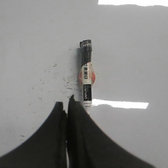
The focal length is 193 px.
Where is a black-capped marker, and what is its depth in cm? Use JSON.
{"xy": [86, 76], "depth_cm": 32.9}
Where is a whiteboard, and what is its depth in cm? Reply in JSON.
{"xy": [1, 44], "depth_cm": 37.2}
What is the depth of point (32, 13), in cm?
38.6
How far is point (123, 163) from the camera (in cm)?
6.0
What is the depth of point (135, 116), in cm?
34.1
